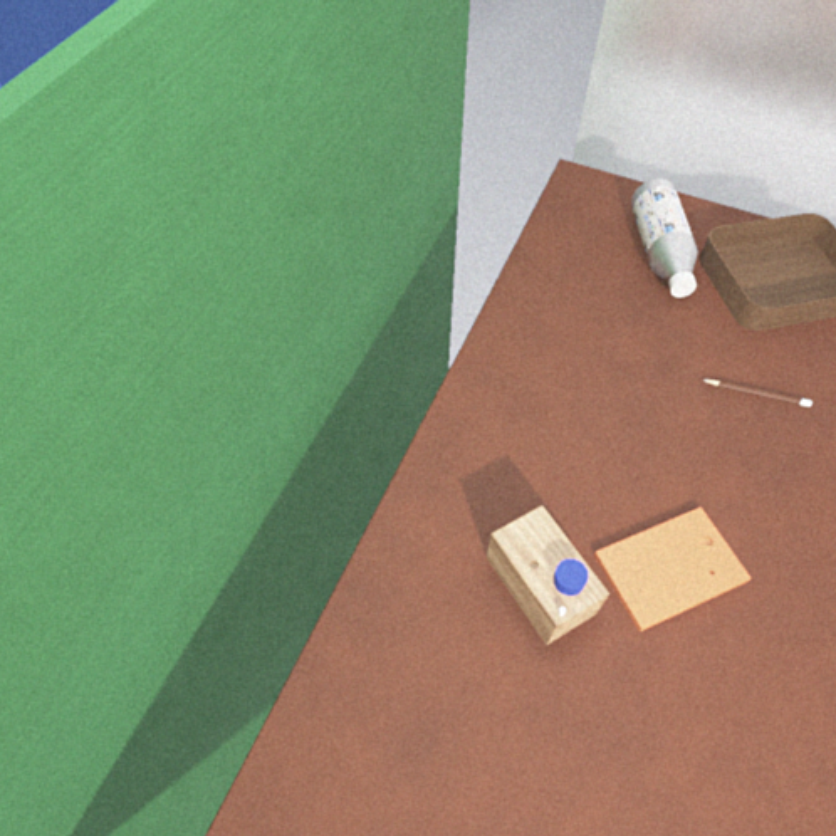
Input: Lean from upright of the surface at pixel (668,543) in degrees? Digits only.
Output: 90
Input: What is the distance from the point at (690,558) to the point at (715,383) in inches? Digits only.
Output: 9.4
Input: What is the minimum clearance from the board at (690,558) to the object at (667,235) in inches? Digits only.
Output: 11.8
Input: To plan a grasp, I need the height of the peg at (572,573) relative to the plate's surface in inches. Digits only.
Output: 0.6
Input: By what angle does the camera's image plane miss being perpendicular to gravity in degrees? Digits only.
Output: 35
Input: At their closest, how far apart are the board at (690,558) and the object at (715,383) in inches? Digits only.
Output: 6.9
